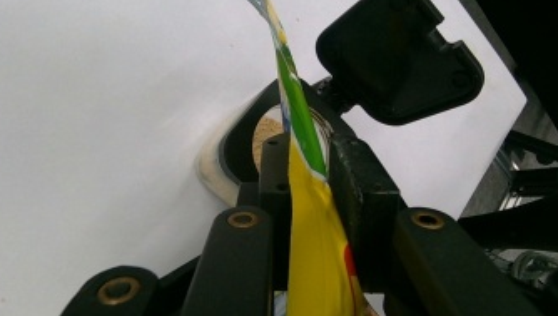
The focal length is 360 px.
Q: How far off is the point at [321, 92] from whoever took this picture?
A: 22.8 centimetres
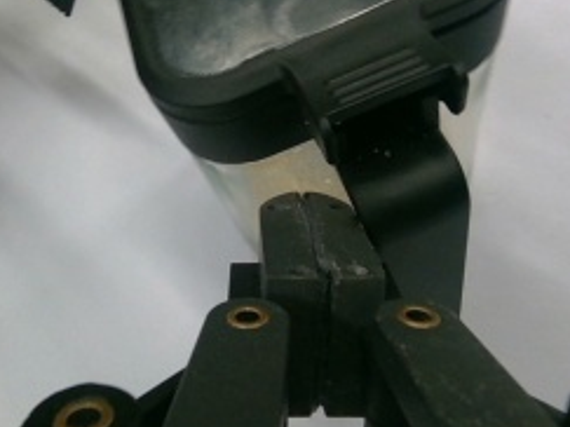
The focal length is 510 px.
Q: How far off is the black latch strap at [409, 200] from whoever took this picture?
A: 8.1 centimetres
